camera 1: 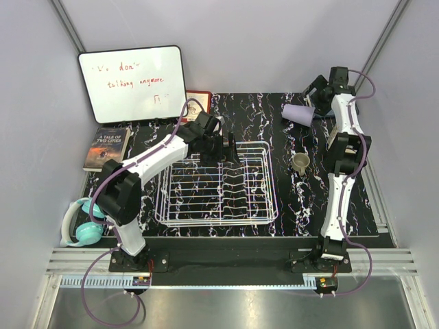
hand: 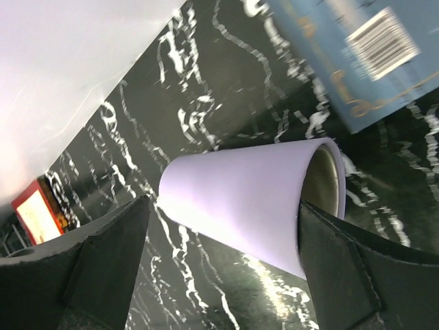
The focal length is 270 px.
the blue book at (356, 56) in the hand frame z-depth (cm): 16
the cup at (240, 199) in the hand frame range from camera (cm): 15
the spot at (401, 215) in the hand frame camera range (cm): 18
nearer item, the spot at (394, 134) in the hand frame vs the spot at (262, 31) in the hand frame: spot at (394, 134) in the hand frame
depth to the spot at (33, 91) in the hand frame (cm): 25
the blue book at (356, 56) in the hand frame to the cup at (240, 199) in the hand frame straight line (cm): 11
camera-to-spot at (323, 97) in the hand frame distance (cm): 19
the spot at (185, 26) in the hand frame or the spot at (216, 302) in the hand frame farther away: spot at (216, 302) in the hand frame
